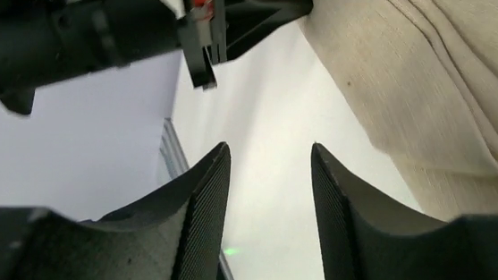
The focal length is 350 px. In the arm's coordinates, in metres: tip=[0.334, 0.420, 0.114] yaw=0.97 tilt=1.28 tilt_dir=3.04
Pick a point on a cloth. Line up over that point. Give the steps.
Cloth: pixel (439, 49)
Going straight down, the gripper lands at: (409, 152)
Error right in the picture ≈ 0.027 m
Error up in the picture ≈ 0.053 m
Picture right, in the arm's axes = (cos(yaw), sin(yaw)) = (cos(0.97), sin(0.97)) = (0.565, 0.825)
Picture up, in the arm's axes = (-sin(yaw), cos(yaw)) = (-0.825, 0.565)
Move = error right × picture right + error up × picture up = 0.027 × (0.565, 0.825) + 0.053 × (-0.825, 0.565) = (-0.028, 0.052) m
New position = tip + move = (0.334, 0.420) + (-0.028, 0.052) = (0.306, 0.472) m
Length of the move = √((-0.028)² + 0.052²) = 0.059 m
Lined up before moving (within 0.02 m)? 0.059 ≥ 0.02, so no
